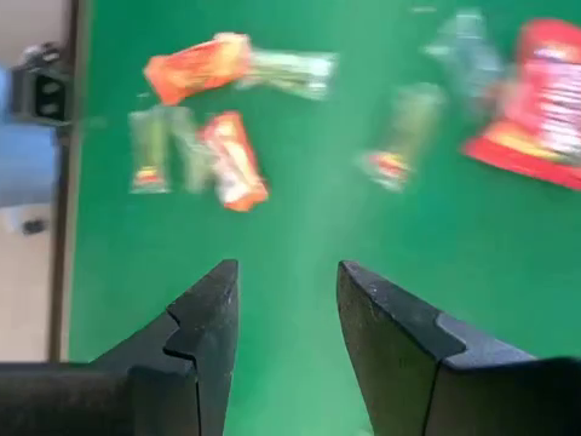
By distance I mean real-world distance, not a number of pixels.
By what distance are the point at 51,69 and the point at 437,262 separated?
0.360m

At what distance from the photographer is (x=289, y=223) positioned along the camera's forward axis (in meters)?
0.312

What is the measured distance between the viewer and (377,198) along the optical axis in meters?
0.296

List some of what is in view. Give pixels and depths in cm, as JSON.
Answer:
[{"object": "red packet", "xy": [553, 99], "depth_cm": 25.5}]

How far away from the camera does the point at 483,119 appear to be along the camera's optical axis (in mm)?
275

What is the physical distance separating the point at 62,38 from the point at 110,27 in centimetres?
5.9

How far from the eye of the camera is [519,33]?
0.271 metres

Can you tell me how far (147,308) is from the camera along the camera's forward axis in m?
0.347

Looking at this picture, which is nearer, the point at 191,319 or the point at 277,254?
the point at 191,319

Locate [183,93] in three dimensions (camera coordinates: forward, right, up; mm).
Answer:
(319, -89, 103)

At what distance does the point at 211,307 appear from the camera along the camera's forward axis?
7.5 centimetres

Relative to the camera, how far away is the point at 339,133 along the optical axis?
0.985 feet

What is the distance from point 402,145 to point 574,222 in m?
0.119

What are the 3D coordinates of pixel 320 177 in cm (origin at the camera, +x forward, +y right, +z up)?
(30.5, 2.2, 3.1)

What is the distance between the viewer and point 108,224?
1.156 ft

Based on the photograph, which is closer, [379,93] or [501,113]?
[501,113]

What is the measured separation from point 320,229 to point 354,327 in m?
0.213

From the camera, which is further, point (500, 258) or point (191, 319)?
point (500, 258)
